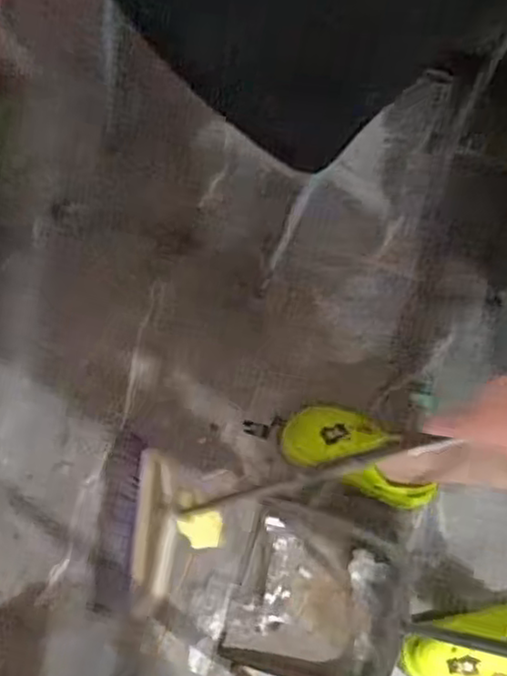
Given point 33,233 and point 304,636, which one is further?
point 33,233

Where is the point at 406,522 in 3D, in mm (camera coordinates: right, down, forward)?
(262, 339, 1218)

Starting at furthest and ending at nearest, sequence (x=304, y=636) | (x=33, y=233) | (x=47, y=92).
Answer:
(x=47, y=92), (x=33, y=233), (x=304, y=636)

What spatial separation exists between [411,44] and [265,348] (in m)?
0.572

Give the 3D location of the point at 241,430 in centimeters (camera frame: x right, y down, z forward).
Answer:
(-2.9, 18.0, 122.6)

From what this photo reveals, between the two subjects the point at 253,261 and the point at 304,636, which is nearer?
the point at 304,636

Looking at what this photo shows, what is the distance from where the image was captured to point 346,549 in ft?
3.779

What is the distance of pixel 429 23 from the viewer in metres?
1.246

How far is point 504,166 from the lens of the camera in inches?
56.74

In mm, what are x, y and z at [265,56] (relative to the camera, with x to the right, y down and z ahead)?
(5, -482, 1258)

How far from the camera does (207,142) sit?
1.364m

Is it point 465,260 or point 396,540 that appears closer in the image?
point 396,540

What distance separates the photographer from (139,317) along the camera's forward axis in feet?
4.285

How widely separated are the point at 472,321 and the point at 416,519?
14.85 inches

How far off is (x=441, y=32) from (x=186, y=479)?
2.849ft

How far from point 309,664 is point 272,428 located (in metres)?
0.409

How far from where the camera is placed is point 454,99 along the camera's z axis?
137.5cm

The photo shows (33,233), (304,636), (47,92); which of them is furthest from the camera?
(47,92)

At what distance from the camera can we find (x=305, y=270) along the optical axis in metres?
1.385

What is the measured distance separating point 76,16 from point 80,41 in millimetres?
58

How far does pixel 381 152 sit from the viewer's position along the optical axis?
1458 millimetres

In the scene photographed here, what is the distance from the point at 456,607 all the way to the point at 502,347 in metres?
0.465

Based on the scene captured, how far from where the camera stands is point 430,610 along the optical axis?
1186 mm
